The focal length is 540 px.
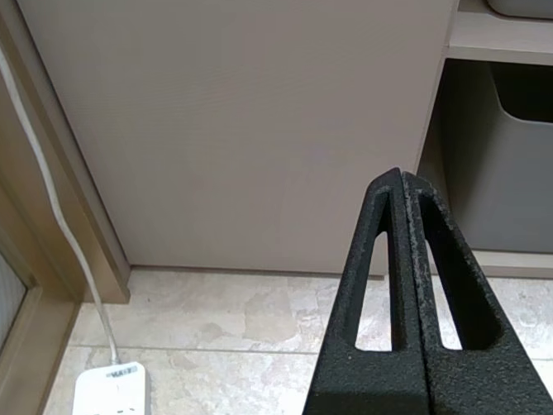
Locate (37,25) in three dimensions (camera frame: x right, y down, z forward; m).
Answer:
(-0.227, -0.176, 0.558)

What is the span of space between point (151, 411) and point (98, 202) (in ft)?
0.989

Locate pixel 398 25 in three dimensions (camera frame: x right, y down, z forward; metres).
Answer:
(0.117, -0.178, 0.517)

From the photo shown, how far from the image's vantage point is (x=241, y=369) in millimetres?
820

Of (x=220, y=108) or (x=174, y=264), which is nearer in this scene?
(x=220, y=108)

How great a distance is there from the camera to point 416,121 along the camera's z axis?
612 mm

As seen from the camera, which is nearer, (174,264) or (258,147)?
(258,147)

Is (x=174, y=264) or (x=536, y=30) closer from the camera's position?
(x=536, y=30)

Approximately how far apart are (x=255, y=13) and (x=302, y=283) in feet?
1.613

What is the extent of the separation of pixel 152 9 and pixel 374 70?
0.734ft

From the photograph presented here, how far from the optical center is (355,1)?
0.502 meters

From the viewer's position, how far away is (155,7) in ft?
1.740

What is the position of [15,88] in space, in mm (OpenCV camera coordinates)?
(-231, -106, 522)

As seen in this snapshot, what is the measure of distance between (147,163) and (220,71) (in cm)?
18.2

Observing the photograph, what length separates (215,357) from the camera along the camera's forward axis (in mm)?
834

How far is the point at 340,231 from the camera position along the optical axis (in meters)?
0.796

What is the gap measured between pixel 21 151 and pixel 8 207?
0.298 feet

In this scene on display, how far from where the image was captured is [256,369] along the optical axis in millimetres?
818

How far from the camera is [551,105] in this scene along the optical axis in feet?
2.821

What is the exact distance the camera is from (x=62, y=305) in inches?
33.63

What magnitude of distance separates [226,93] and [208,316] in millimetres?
406
